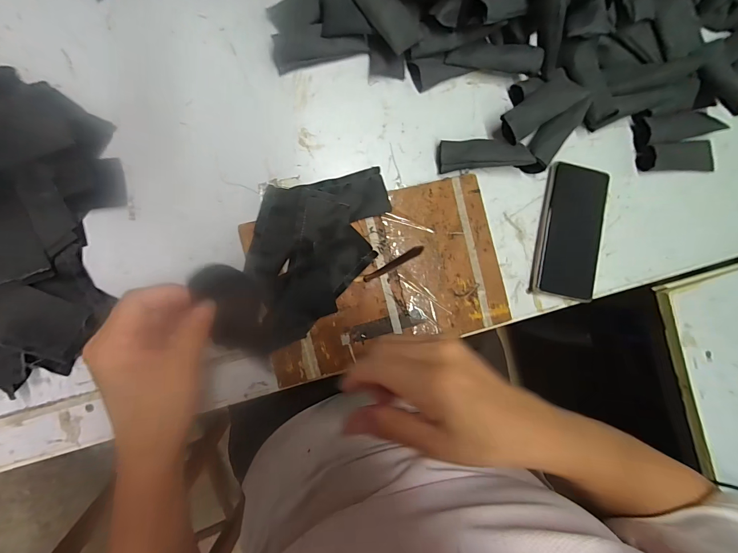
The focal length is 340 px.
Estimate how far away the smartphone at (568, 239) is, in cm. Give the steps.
Opposite edges: (581, 166), (559, 297)
Physical span parallel to the image plane ≈ 15.9 cm
Span in pixels = √((581 − 559)² + (297 − 166)²) = 133 px
Distance = focal length × physical span ÷ span in pixels = 340 × 15.9 ÷ 133 = 40.6 cm
